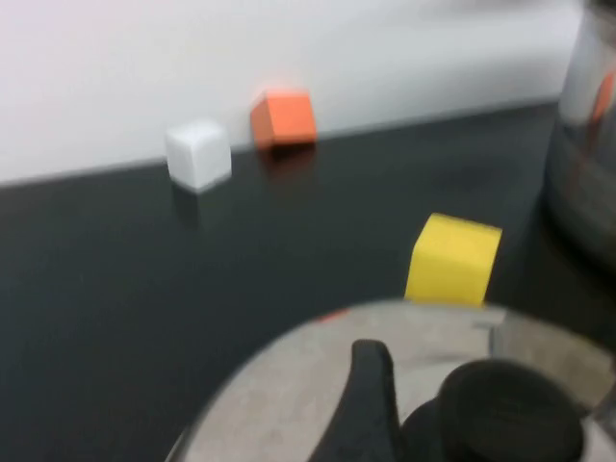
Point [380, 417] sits 8 centimeters from the camera.
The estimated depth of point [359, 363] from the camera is 10 centimeters.
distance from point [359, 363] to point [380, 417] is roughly 2 centimeters
